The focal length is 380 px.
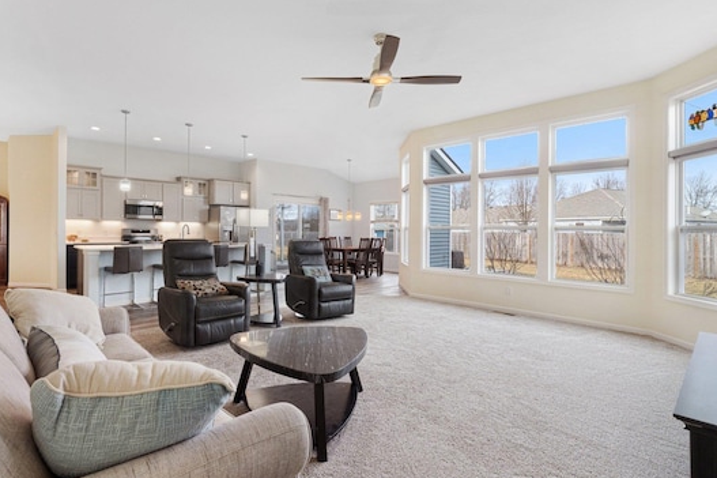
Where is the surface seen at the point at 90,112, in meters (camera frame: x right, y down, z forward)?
(-3.96, -1.87, 5.34)

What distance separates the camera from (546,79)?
438 centimetres

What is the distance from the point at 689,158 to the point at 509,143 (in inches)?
78.7

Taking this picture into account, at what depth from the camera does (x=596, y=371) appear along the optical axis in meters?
3.35

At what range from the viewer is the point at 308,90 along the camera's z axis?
463 centimetres

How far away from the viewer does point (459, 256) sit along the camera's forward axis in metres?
6.18

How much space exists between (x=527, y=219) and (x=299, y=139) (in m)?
4.24

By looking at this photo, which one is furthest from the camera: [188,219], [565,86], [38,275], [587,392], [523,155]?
[188,219]

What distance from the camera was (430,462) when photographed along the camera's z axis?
2002 millimetres

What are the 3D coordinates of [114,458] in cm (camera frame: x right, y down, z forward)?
(-57, 51, 86)

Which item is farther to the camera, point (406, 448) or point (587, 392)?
point (587, 392)

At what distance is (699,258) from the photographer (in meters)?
4.10

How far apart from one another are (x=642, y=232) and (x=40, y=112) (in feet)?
26.8

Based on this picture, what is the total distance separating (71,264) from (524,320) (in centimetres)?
761

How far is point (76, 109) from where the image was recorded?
205 inches

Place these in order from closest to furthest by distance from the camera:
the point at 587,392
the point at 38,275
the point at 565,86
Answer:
the point at 587,392, the point at 565,86, the point at 38,275

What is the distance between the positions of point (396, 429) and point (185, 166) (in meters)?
7.85

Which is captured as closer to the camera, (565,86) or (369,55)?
(369,55)

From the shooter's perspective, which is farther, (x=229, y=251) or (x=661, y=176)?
(x=229, y=251)

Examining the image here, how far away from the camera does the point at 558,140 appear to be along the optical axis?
5.17 m

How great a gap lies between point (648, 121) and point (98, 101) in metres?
6.81

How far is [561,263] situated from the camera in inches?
205

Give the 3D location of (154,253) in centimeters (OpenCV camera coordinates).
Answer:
(-324, 23, 584)
